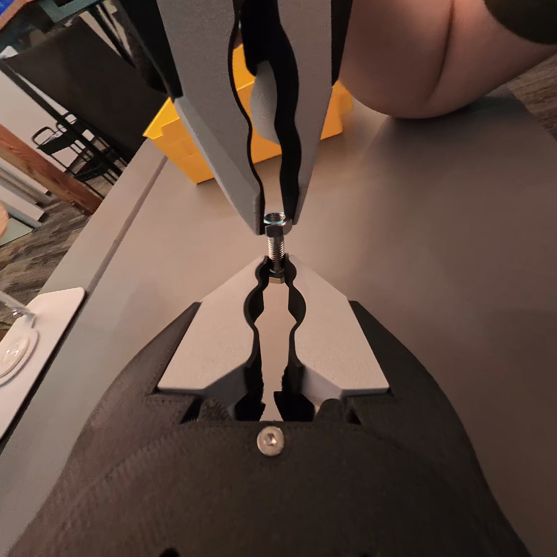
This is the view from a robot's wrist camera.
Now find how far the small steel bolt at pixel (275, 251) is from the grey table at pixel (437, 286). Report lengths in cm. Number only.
13.5
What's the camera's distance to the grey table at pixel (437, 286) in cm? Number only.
18.2
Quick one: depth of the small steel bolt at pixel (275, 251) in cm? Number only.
13.6
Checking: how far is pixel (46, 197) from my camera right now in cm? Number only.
363.8
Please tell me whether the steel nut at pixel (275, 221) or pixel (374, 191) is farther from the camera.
pixel (374, 191)
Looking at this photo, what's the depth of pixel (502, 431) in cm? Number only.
13.0
